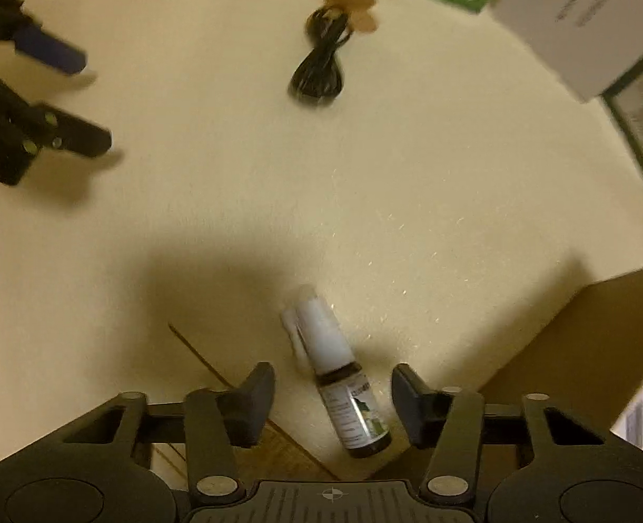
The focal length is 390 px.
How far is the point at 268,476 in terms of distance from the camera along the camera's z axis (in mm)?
176

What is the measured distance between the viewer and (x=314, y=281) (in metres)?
0.208

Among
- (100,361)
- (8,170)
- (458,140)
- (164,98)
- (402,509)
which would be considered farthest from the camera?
(458,140)

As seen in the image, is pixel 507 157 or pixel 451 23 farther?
pixel 451 23

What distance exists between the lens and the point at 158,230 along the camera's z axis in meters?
0.201

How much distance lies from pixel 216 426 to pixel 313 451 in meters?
0.125

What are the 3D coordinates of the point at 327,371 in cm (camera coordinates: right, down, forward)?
(0.3, 5.1, 18.0)

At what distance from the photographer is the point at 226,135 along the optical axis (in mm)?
223

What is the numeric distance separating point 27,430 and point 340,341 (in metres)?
0.181

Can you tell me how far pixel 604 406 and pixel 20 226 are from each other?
0.990 ft

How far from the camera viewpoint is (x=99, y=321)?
0.181 meters

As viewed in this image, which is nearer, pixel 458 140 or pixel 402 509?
pixel 402 509

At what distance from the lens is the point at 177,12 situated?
0.246 metres

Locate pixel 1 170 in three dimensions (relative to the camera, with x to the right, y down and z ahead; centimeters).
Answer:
(-12.4, -3.7, 11.2)

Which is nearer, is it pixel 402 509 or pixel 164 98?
pixel 402 509

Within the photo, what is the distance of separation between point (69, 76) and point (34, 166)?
0.245 feet

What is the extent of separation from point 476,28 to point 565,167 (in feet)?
0.500

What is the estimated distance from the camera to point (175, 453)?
170mm

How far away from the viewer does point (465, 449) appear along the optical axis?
6.5cm

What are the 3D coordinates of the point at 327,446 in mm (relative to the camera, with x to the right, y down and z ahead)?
(3, 94, 185)

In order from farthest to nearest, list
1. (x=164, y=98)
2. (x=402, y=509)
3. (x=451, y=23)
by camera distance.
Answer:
1. (x=451, y=23)
2. (x=164, y=98)
3. (x=402, y=509)

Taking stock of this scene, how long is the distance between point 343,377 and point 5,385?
189 mm

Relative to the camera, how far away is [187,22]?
9.61 inches
